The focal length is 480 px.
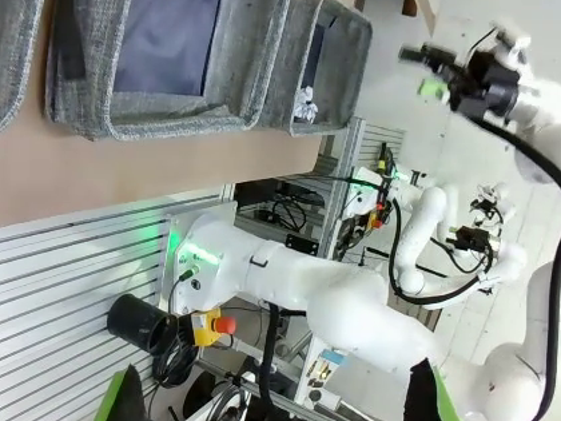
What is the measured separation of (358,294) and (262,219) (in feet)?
5.844

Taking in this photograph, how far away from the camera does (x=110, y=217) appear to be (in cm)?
72.9

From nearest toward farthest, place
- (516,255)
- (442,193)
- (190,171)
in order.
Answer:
1. (190,171)
2. (516,255)
3. (442,193)

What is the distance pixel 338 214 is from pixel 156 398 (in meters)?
1.134

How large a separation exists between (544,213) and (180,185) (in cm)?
320.2

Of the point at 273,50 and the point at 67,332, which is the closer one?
the point at 273,50

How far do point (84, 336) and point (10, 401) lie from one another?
0.573ft

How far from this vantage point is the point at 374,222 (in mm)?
2269

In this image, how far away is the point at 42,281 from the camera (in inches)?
24.76

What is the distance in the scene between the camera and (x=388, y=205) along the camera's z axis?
214.1 centimetres

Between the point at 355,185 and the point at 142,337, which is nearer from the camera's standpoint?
the point at 142,337

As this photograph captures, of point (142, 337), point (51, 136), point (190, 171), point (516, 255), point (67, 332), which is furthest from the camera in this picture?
point (516, 255)

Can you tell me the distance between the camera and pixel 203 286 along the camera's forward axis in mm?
931

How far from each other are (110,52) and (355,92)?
654 mm

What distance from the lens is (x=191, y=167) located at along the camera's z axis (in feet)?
2.105

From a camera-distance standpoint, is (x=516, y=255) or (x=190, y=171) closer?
(x=190, y=171)

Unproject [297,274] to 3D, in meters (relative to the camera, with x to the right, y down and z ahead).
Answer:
(0.031, 0.115, 0.863)

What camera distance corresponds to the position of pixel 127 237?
786 millimetres

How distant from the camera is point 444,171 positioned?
338.2 cm

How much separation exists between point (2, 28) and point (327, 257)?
1.804 meters

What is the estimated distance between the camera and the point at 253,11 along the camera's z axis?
0.589m

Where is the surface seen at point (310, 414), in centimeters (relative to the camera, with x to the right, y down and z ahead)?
(7.4, 46.5, 103.8)

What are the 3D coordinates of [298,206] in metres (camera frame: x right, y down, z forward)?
(0.093, -0.022, 2.481)
